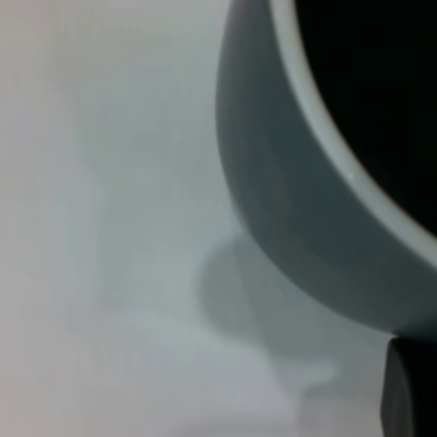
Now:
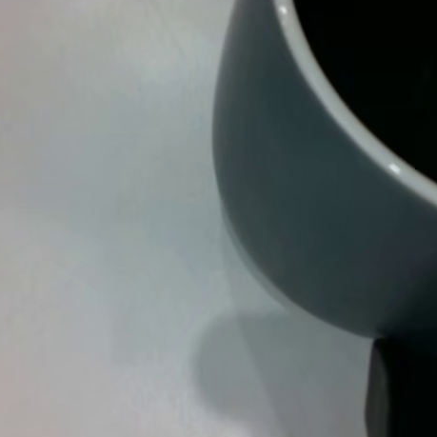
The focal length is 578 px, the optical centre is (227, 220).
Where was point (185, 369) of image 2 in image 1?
out of view
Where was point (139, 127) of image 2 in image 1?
out of view
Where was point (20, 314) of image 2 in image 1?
out of view
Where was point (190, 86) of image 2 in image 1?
out of view
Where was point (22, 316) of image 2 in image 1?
out of view
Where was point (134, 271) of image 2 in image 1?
out of view
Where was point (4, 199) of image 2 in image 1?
out of view
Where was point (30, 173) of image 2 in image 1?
out of view
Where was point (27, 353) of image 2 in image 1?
out of view
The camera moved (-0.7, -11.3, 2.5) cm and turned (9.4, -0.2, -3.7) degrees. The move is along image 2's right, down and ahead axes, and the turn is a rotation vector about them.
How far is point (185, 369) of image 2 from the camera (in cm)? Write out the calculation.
Match in image 1: out of view, so can't triangulate
Estimated depth ≈ 15.7 cm
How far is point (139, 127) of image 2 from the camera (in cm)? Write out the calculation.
Match in image 1: out of view, so can't triangulate
Estimated depth ≈ 17.3 cm
